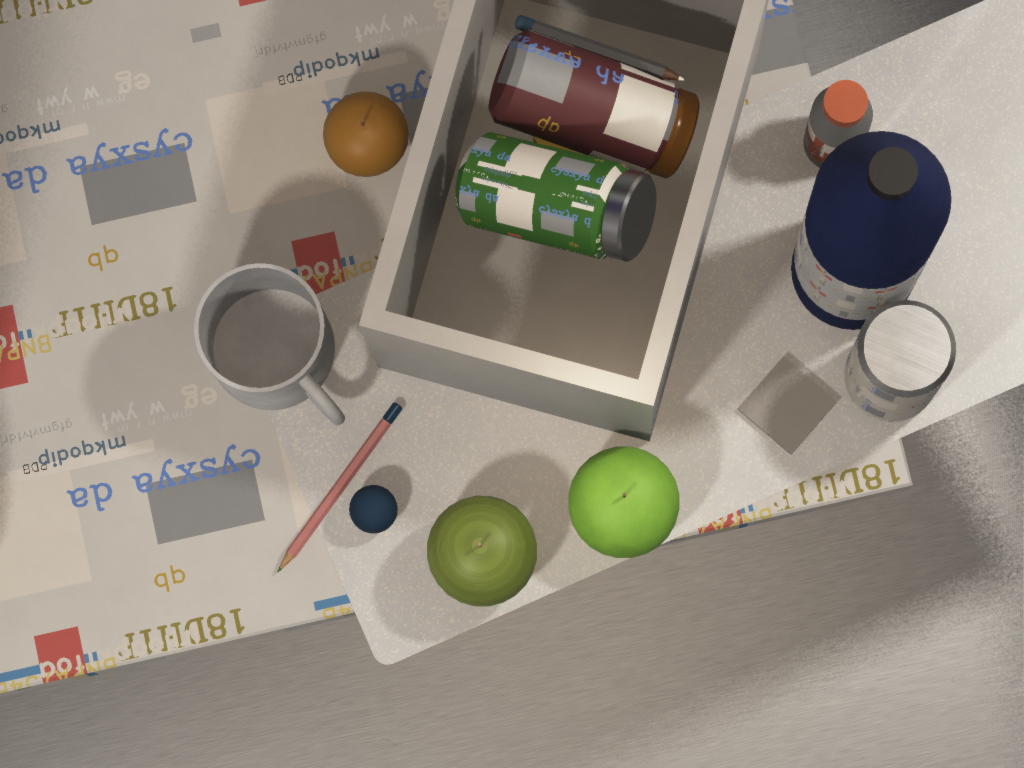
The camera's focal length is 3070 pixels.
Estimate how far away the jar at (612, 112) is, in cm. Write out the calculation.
Actual size ≈ 13.9 cm
Opposite edges: (497, 71), (691, 140)
Size in the image = √((691 - 497)² + (140 - 71)²) = 206 px
Depth = focal length · actual size / size in the image = 3070 · 13.9 / 206 = 207.2 cm
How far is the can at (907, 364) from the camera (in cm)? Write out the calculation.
Actual size ≈ 6.4 cm
Opposite edges: (856, 339), (942, 382)
Size in the image = √((942 - 856)² + (382 - 339)²) = 96 px
Depth = focal length · actual size / size in the image = 3070 · 6.4 / 96 = 204.7 cm
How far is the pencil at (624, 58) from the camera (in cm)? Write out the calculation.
Actual size ≈ 12.2 cm
Opposite edges: (516, 20), (683, 79)
Size in the image = √((683 - 516)² + (79 - 20)²) = 177 px
Depth = focal length · actual size / size in the image = 3070 · 12.2 / 177 = 211.6 cm
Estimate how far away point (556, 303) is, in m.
2.182
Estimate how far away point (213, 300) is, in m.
2.130
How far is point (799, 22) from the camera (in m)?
2.919
